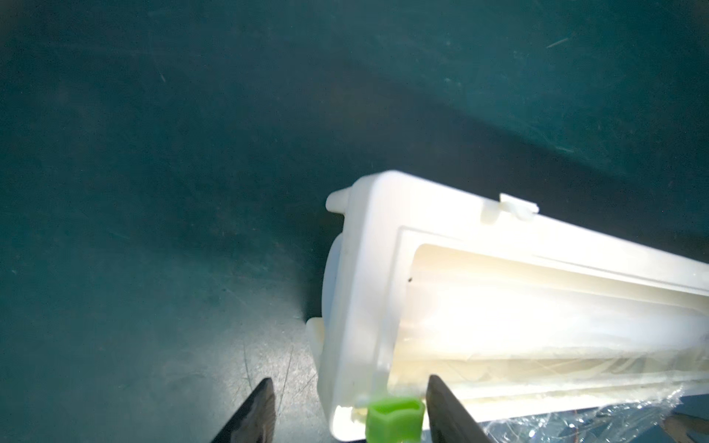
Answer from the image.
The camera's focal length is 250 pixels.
The green slider at [395, 416] sits 2cm from the gripper's fingertips.
